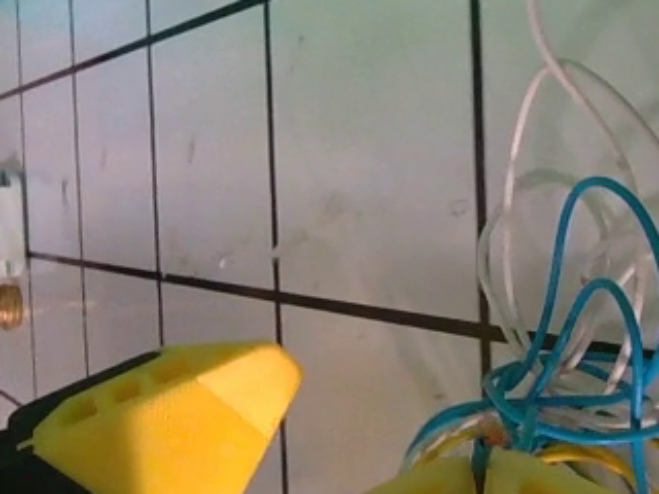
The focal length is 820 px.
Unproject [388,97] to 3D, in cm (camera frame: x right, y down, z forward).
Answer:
(1.6, -4.1, 22.1)

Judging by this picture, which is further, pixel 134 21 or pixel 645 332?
pixel 134 21

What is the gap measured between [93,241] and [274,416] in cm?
23.7

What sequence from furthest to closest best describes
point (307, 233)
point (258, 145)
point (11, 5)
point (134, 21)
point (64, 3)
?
point (11, 5), point (64, 3), point (134, 21), point (258, 145), point (307, 233)

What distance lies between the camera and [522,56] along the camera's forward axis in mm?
179

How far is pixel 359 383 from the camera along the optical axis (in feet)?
0.797

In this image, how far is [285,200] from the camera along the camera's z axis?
0.271 meters

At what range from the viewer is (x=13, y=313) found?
545mm

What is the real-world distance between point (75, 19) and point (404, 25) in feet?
0.885

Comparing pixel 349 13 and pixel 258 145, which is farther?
pixel 258 145

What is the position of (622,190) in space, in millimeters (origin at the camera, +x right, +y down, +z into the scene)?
(56, -11, 150)

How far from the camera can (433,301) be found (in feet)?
0.695

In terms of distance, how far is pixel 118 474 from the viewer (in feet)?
0.699

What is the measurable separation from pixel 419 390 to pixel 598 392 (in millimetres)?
63

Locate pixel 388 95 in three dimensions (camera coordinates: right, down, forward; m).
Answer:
(0.016, -0.041, 0.221)

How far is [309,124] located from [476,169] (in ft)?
0.250

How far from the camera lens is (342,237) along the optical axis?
245 mm

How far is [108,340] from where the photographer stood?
41.9cm

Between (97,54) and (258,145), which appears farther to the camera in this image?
(97,54)

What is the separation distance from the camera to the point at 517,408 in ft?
0.548

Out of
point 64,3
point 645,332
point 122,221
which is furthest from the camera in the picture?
point 64,3

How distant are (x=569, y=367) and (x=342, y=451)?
101 millimetres

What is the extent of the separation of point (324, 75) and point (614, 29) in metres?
0.108
